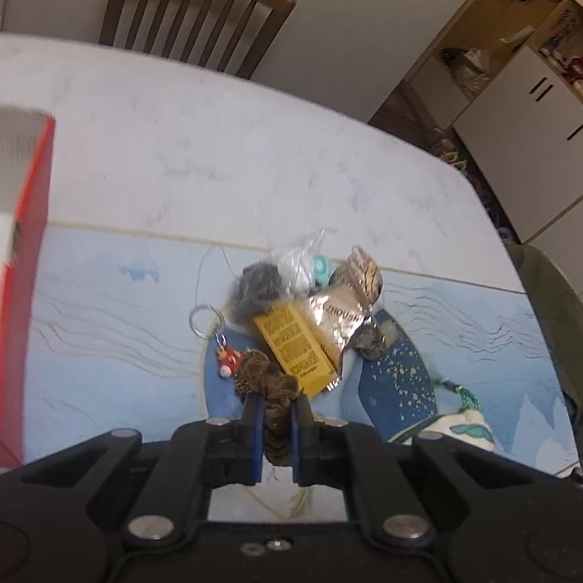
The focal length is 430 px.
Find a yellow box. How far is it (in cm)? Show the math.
Pixel: (284, 328)
Edges: (272, 309), (322, 390)
Size in the image = sqrt((322 - 272)**2 + (390 - 309)**2) = 95 px
True size ~ 7.3 cm
Distance = focal length * true size / size in the image = 430 * 7.3 / 95 = 33.0 cm
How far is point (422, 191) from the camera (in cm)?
62.6
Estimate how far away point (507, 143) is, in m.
2.129
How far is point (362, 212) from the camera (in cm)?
52.1
